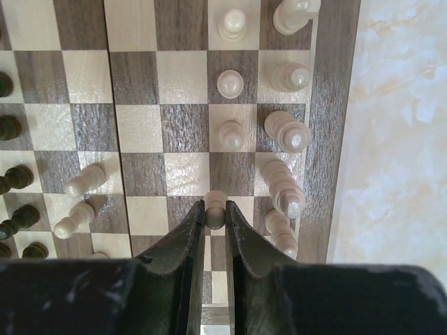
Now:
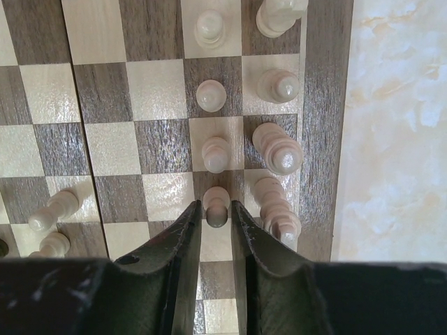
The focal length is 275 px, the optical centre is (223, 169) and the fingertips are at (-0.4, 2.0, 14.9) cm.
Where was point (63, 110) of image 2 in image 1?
[98, 92]
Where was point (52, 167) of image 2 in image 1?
[84, 143]
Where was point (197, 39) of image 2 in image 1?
[220, 33]
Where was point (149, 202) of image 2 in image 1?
[169, 179]
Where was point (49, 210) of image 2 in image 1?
[83, 179]
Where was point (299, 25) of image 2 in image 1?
[311, 25]
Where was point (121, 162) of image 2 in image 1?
[145, 141]
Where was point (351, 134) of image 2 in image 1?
[353, 126]
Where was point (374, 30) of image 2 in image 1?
[377, 32]
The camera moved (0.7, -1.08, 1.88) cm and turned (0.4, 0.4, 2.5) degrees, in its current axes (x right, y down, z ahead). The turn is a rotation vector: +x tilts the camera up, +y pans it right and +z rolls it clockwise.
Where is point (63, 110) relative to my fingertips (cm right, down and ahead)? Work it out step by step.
Same point in image 1: (98, 92)
Lens distortion: small
Corrected for the turn = (98, 92) rotated by (-0.4, -0.4, -2.5) degrees = (93, 99)
Parallax in x = 93 − 63 = 30 px
Pixels from centre = 93 − 223 = -130 px
Depth = (focal length × move right − pixels from centre × move ahead) / parallax = (275 × 0.7 − (-130) × 1.88) / 30 = (192.5 − (-244.4)) / 30 = 436.9 / 30 = 14.6 cm
Right of the camera = (x − centre x) × depth / focal length = (63 − 223) × 14.6 / 275 = -8.5 cm
Down from the camera = (y − centre y) × depth / focal length = (110 − 169) × 14.6 / 275 = -3.1 cm
From the fingertips = (right, down, depth) − fingertips = (-8.5, -3.1, 14.6) − (-0.4, 2.0, 14.9) = (-8.1, -5.1, -0.3) cm
If I closed now, would that point be between the fingertips? no
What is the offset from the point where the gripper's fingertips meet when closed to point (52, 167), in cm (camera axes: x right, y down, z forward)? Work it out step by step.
Same point in image 1: (84, 143)
Lens distortion: small
Corrected for the turn = (84, 143) rotated by (-0.4, -0.4, -2.5) degrees = (81, 151)
Parallax in x = 81 − 52 = 29 px
Pixels from centre = 81 − 223 = -142 px
Depth = (focal length × move right − pixels from centre × move ahead) / parallax = (275 × 0.7 − (-142) × 1.88) / 29 = (192.5 − (-266.96)) / 29 = 459.46 / 29 = 15.8 cm
Right of the camera = (x − centre x) × depth / focal length = (52 − 223) × 15.8 / 275 = -9.8 cm
Down from the camera = (y − centre y) × depth / focal length = (167 − 169) × 15.8 / 275 = -0.1 cm
From the fingertips = (right, down, depth) − fingertips = (-9.8, -0.1, 15.8) − (-0.4, 2.0, 14.9) = (-9.4, -2.1, 0.9) cm
If I closed now, would that point be between the fingertips? no
